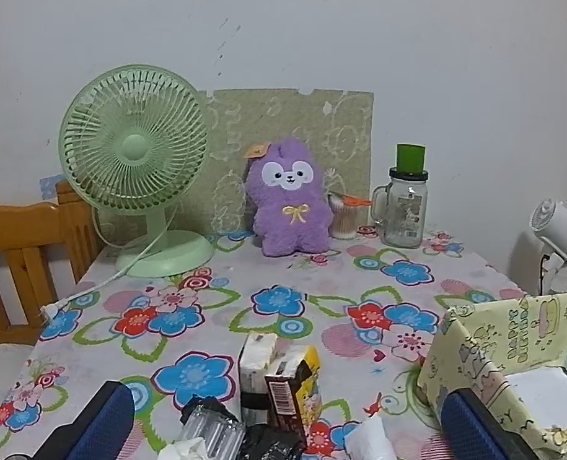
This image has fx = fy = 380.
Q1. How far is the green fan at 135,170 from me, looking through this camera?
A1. 48.3 cm

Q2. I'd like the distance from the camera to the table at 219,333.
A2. 43.4 cm

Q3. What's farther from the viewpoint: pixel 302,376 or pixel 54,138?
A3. pixel 54,138

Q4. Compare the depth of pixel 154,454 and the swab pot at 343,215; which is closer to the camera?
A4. pixel 154,454

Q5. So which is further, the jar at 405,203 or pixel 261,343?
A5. the jar at 405,203

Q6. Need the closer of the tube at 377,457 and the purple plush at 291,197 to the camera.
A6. the tube

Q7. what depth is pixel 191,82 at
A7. 66.9 cm

